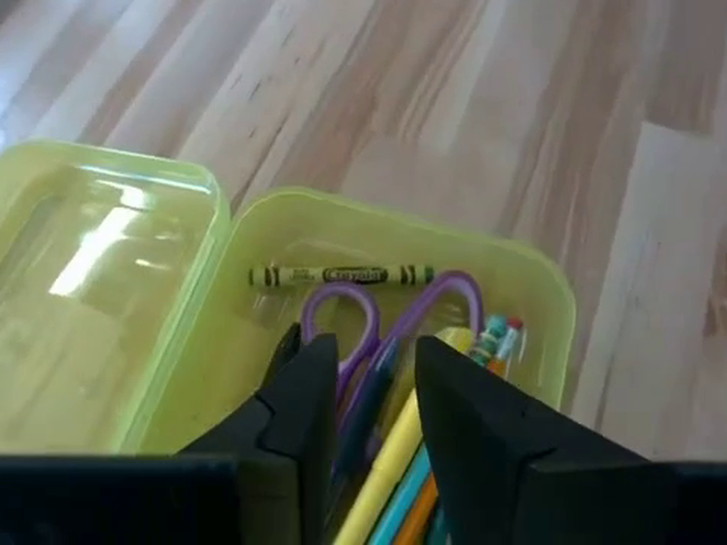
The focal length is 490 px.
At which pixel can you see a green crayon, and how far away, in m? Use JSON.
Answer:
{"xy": [340, 276], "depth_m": 0.217}

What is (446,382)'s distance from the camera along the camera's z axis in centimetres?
8.6

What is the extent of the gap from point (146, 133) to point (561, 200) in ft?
0.729

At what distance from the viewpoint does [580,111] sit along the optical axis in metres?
0.265

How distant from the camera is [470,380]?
8.3 cm

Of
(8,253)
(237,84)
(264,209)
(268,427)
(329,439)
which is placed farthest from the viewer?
(237,84)

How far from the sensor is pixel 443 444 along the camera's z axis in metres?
0.089

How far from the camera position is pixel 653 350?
21.4 centimetres

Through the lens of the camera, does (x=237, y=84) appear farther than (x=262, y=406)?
Yes

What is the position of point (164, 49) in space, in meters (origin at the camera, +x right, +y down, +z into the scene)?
(-0.121, -0.135, 0.291)

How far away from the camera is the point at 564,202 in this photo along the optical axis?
0.799 ft

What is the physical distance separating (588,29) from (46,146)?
1.012 feet

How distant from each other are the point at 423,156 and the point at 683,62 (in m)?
0.156

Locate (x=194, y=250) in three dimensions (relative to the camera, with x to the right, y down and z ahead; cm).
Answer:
(-8.3, -1.1, 23.6)

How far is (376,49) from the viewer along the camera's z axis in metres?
0.285

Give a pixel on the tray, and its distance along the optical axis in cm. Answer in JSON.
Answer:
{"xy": [305, 205], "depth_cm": 21.3}

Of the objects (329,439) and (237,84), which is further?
(237,84)

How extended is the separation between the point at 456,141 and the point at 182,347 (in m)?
0.170

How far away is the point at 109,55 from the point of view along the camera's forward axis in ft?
0.950
